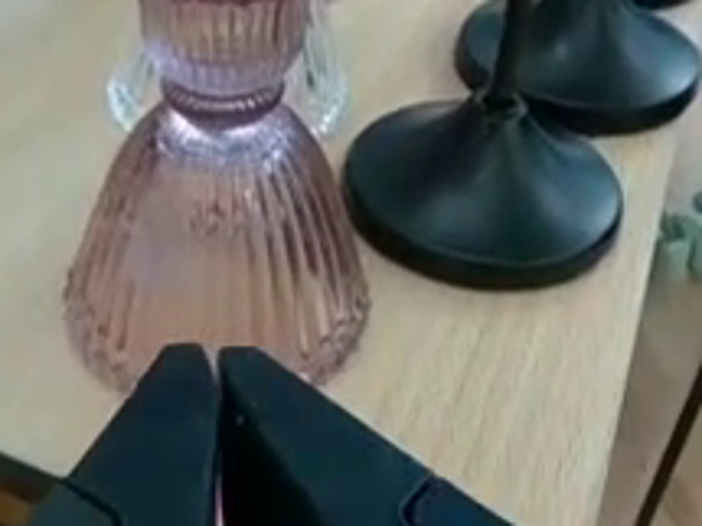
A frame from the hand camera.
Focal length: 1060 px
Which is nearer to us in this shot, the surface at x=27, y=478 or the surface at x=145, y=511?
surface at x=145, y=511
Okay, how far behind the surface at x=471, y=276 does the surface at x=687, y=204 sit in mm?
108
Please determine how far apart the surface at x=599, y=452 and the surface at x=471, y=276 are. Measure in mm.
51
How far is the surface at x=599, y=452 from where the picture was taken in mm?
229
